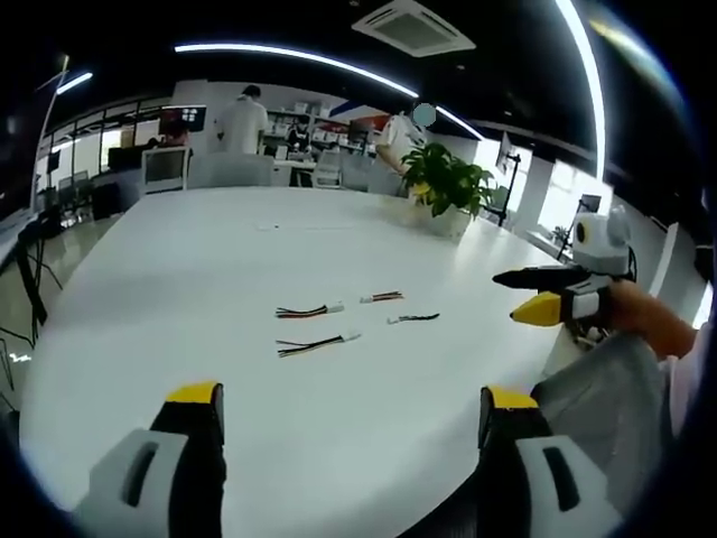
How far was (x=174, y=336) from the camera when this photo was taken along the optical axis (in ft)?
0.67

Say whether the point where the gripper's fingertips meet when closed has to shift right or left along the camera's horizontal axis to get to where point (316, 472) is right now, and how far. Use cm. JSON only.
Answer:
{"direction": "left", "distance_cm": 2.8}

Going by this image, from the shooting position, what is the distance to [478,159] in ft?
16.45

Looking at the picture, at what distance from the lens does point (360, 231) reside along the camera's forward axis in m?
0.65

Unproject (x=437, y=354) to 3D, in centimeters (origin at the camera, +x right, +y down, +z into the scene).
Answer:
(10.2, 9.7, 27.8)

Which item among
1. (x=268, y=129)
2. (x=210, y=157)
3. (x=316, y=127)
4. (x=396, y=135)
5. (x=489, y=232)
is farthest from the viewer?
(x=316, y=127)

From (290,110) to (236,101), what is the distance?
360.6cm

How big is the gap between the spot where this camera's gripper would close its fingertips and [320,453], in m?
0.10

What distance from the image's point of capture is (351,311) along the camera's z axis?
327 millimetres

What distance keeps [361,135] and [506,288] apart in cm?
443.4

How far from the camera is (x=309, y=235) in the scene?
0.55m

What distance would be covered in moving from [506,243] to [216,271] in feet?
4.26

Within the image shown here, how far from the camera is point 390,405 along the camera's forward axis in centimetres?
20.4

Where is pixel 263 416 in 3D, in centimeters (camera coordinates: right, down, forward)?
(-7.9, 11.8, 16.5)

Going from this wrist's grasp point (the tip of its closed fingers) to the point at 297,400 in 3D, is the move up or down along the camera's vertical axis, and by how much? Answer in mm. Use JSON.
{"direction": "down", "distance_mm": 60}

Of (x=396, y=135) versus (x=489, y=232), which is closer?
(x=489, y=232)

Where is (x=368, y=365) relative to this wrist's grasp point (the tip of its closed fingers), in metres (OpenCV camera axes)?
(0.014, 0.045, 0.121)

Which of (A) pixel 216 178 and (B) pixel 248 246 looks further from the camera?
(A) pixel 216 178

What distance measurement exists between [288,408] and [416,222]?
0.79 m

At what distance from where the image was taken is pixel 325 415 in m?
0.18

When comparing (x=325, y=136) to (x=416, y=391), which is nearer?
(x=416, y=391)

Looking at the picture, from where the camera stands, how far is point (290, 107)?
178.76 inches

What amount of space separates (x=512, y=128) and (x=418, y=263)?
19.294 feet

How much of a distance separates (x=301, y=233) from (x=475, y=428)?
0.51m

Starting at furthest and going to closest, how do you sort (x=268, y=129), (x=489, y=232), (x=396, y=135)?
1. (x=268, y=129)
2. (x=396, y=135)
3. (x=489, y=232)

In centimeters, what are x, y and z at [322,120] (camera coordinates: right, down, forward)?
(-90.0, -405.7, 506.1)

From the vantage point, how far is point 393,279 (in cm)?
43.5
